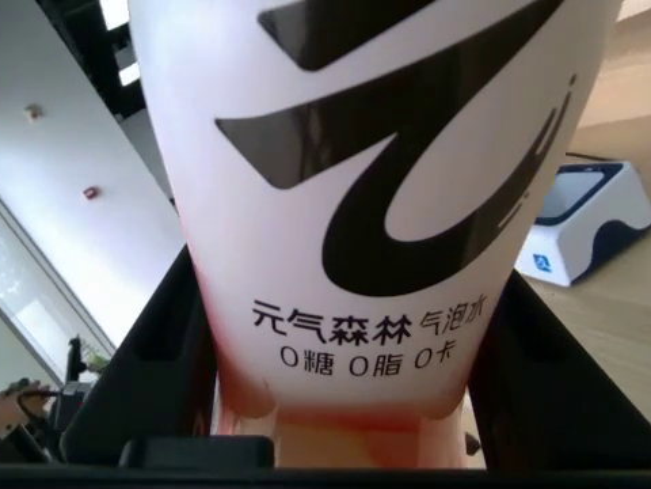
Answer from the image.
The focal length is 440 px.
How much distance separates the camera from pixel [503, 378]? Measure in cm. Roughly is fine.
8cm or so.
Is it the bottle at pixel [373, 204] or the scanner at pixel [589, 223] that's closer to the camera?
The bottle is in front.
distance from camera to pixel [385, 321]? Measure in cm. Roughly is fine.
The depth is 7cm.
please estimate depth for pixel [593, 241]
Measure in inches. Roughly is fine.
It's roughly 16in from the lens.
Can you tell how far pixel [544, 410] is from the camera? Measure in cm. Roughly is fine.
7cm.
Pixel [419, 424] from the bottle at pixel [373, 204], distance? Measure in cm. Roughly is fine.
approx 5cm
